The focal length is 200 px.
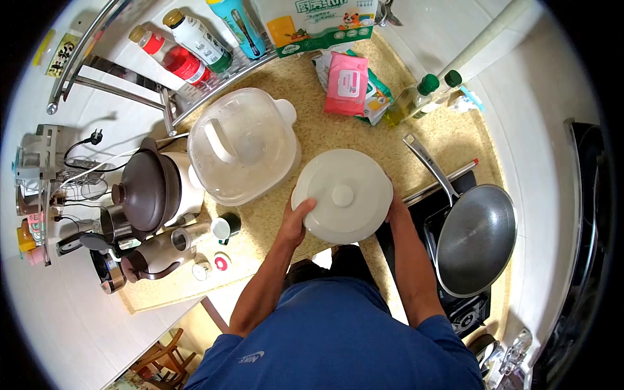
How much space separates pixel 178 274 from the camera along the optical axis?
0.693m

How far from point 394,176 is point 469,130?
1.187ft

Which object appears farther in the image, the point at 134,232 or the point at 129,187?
the point at 134,232

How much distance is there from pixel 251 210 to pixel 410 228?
1.497 ft

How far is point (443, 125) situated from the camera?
0.502 m

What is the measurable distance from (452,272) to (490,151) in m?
0.442

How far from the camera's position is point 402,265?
405mm

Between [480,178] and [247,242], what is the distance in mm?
831

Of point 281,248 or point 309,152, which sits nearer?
point 281,248

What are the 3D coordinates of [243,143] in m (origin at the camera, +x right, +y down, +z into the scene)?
(-0.140, -0.134, 0.432)

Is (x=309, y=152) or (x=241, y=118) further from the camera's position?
(x=309, y=152)

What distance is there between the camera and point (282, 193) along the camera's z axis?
23.12 inches

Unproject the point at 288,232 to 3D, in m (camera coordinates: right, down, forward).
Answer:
(-0.035, 0.066, 0.425)

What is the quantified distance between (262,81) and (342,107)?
0.285 m

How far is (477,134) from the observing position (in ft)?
1.597

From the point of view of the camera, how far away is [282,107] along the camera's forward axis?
1.361 ft

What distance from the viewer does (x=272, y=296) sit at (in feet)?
1.299

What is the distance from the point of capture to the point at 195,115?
556mm

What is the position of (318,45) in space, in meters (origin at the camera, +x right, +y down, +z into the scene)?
(0.025, -0.294, 0.294)

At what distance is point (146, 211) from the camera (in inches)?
15.96

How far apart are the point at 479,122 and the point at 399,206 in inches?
18.62
